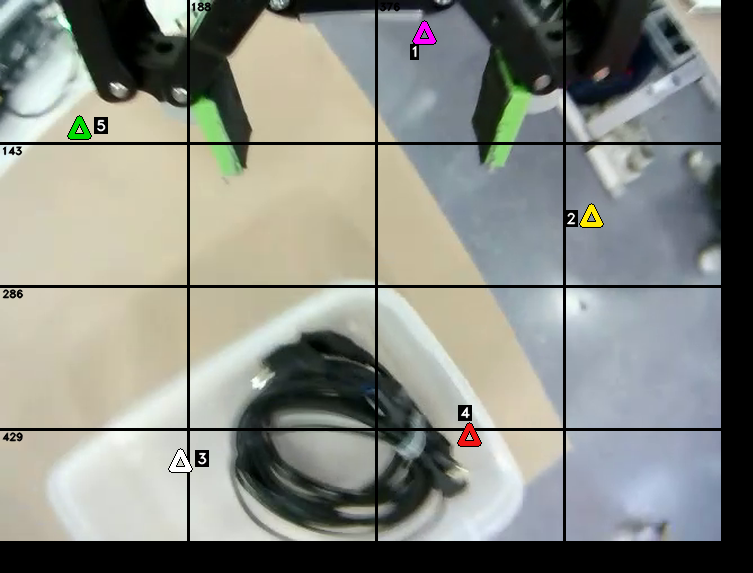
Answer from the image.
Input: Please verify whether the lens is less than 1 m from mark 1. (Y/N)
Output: N
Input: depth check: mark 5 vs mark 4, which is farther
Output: Mark 5 is more distant.
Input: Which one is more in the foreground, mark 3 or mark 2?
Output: That would be mark 3.
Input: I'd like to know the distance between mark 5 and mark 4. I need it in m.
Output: Just about 0.48 m.
